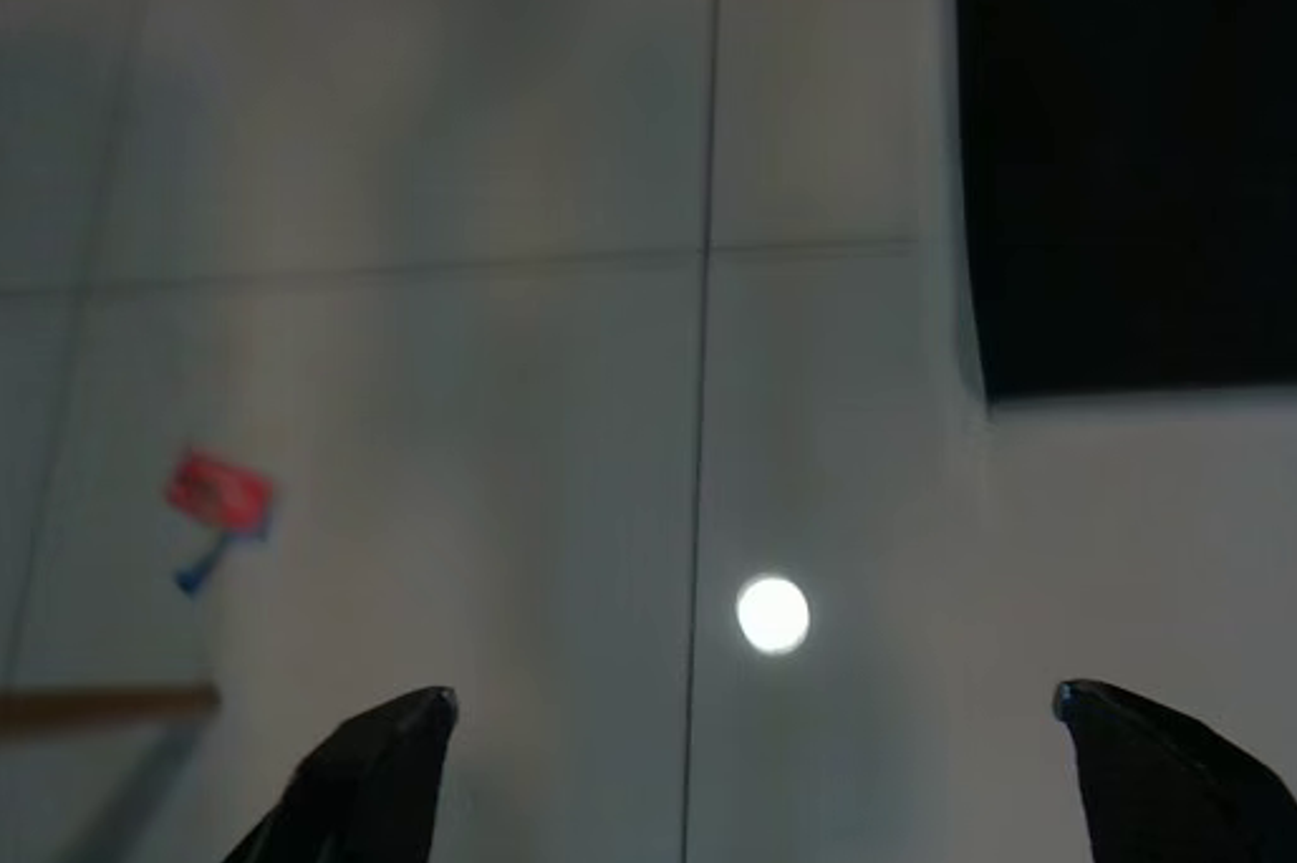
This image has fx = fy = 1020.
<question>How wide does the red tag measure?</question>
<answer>It measures about 5.3 centimetres.</answer>
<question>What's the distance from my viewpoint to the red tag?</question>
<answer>That's 82.1 centimetres.</answer>
